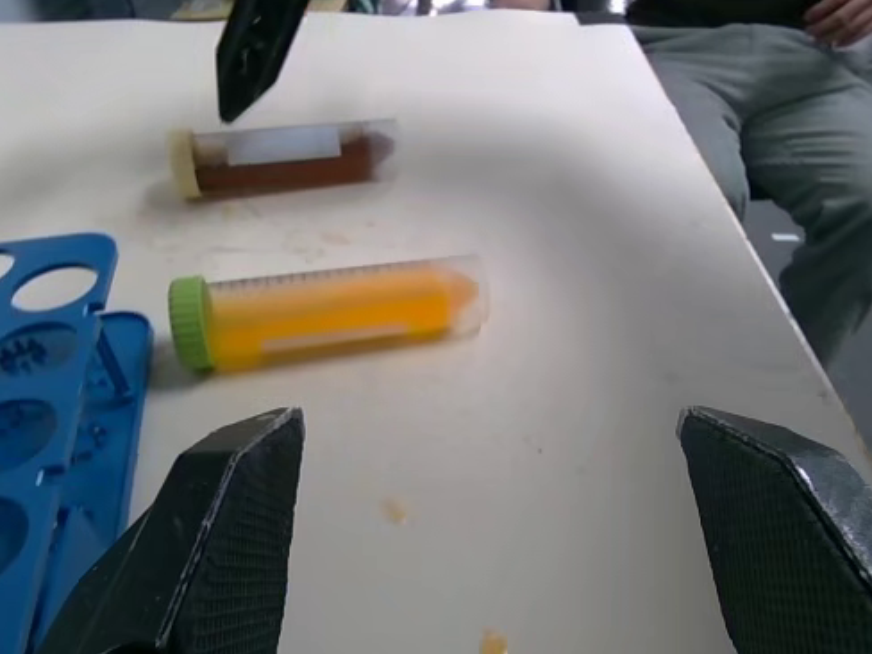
Width-wise, the yellow tube at <245, 324> comes in at 1.2 in.
The true length of the yellow tube at <245, 324>, not its pixel size, is 4.7 in.
